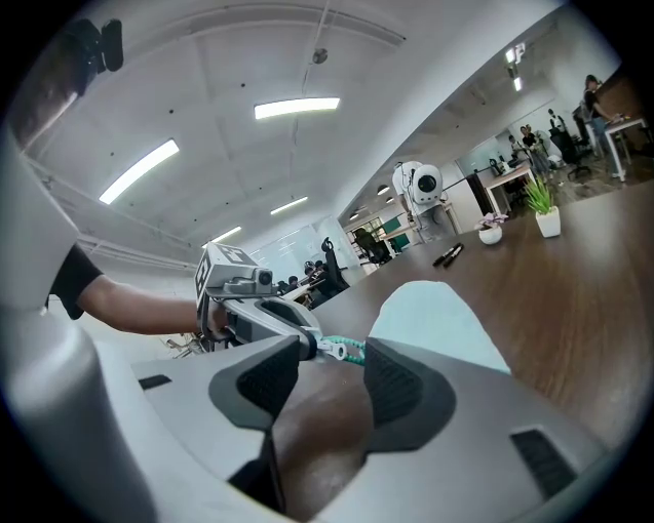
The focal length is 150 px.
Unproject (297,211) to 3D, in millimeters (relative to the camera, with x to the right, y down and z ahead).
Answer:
(-1115, -1860, 5601)

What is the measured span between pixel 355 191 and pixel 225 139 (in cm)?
340.2

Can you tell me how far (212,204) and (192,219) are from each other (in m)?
0.785

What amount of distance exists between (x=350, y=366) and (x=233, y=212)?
18.054 ft

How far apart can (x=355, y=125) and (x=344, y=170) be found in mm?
1357

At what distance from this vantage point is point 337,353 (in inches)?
4.12

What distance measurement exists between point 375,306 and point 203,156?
371.6 centimetres

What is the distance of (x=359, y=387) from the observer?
174 millimetres

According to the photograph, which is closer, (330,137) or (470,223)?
(470,223)

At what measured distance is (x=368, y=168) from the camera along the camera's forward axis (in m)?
3.335

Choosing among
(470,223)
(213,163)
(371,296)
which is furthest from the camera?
(213,163)

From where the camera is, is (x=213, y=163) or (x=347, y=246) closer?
(x=213, y=163)

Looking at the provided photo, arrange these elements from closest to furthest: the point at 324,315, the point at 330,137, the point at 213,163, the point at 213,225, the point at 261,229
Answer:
1. the point at 324,315
2. the point at 213,163
3. the point at 330,137
4. the point at 213,225
5. the point at 261,229

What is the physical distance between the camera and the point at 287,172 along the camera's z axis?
13.476 feet

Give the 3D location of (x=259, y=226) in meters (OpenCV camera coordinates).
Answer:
(-2.437, -1.273, 5.271)

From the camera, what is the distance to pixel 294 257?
5441 millimetres

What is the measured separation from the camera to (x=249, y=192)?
4.053m

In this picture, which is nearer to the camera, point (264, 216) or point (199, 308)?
point (199, 308)

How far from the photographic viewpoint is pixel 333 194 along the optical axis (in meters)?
5.330

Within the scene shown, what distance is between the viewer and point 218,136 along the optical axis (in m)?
1.993

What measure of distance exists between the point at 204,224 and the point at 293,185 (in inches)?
121.84

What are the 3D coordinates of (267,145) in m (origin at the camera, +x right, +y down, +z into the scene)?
(-1.312, -2.539, 2.814)

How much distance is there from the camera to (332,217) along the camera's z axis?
19.431ft
